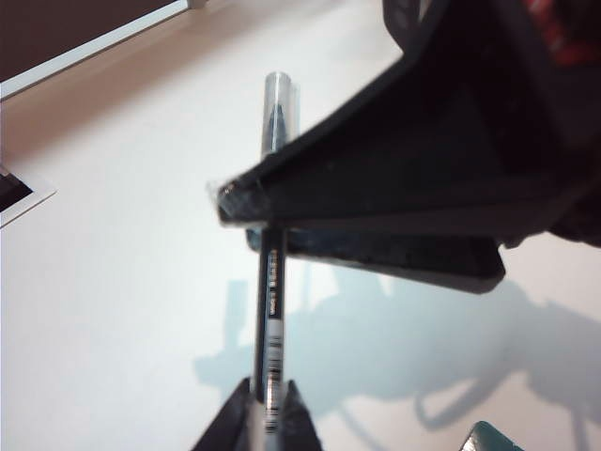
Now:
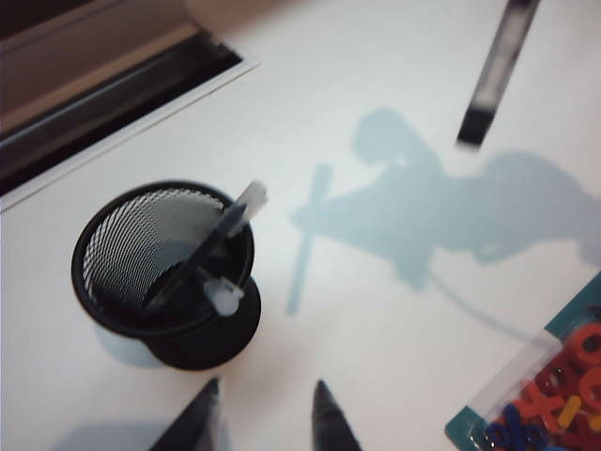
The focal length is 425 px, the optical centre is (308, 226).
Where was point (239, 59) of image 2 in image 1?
[29, 192]
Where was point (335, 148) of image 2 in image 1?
[135, 296]
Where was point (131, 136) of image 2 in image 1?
out of view
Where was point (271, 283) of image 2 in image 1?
out of view
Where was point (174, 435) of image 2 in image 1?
on the gripper
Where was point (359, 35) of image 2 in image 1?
[181, 145]
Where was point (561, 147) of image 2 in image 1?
hidden
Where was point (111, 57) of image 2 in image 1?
out of view
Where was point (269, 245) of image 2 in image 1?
out of view
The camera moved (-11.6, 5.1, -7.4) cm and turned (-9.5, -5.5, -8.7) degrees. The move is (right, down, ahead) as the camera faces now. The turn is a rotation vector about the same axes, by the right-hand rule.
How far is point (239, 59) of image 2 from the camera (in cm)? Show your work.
Match in image 1: (29, 192)
Lens distortion: small
With the camera's turn undone = (29, 192) rotated by (9.5, 5.5, 8.7) degrees = (89, 85)
Parallax in x = 89 − 239 = -150 px
Pixels from centre = 89 − 308 = -219 px
Depth = (focal length × move right − pixels from centre × move ahead) ÷ parallax = (425 × (-11.6) − (-219) × (-7.4)) ÷ (-150) = (-4930 − 1620.6) ÷ (-150) = -6550.6 ÷ (-150) = 43.7 cm
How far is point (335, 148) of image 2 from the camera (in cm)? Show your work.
Match in image 1: (135, 296)
Lens distortion: small
With the camera's turn undone = (135, 296) rotated by (9.5, 5.5, 8.7) degrees = (179, 201)
Parallax in x = 179 − 335 = -156 px
Pixels from centre = 179 − 308 = -129 px
Depth = (focal length × move right − pixels from centre × move ahead) ÷ parallax = (425 × (-11.6) − (-129) × (-7.4)) ÷ (-156) = (-4930 − 954.6) ÷ (-156) = -5884.6 ÷ (-156) = 37.7 cm
